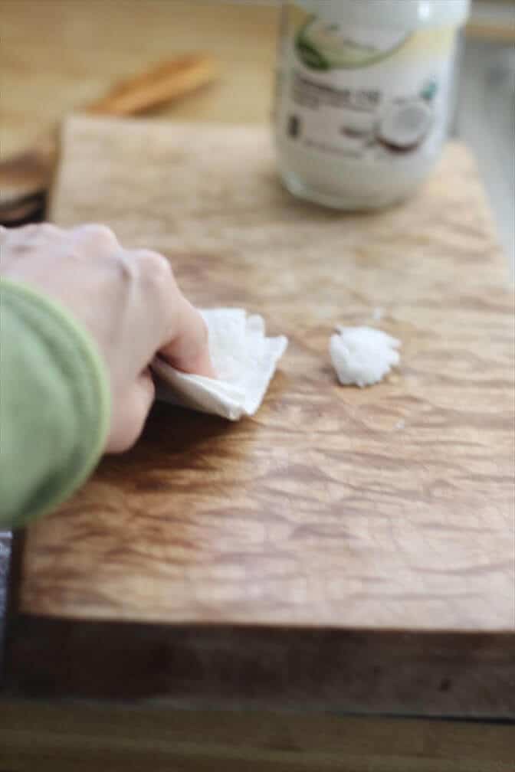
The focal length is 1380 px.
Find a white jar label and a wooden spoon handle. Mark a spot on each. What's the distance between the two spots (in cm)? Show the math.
White jar label: at (362, 88), depth ≈ 65.8 cm
Wooden spoon handle: at (158, 86), depth ≈ 82.1 cm
Difference in the image plane ≈ 11.5 cm
Depth difference = 82.1 − 65.8 = 16.3 cm
Straight-line distance = √(difference in the image plane² + depth difference²) = √(11.5² + 16.3²) = 19.9 cm
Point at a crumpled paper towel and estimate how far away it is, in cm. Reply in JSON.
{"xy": [229, 365], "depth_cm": 57.7}
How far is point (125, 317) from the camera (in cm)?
50.5
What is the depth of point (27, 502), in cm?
48.7
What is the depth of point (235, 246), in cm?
66.9
